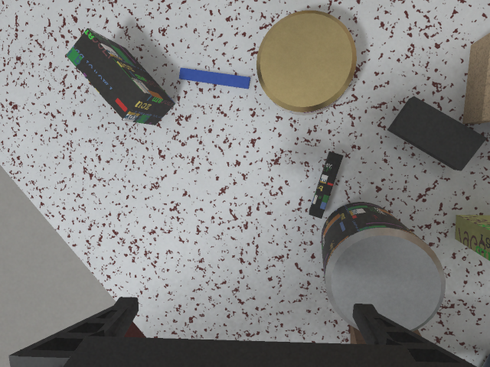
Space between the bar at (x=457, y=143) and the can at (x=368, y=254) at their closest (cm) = 6.2 cm
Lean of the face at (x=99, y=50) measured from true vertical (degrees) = 89 deg
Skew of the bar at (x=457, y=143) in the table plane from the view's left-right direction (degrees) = 32 deg
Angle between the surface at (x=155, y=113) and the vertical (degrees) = 0 deg
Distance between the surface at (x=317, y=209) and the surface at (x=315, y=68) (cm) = 12.4 cm
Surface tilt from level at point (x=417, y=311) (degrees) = 0 deg
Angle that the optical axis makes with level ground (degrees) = 77 deg
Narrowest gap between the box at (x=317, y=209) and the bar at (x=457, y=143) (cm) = 4.6 cm
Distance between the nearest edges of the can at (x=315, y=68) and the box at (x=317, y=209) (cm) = 3.8 cm
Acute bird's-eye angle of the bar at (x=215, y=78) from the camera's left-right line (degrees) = 10 deg
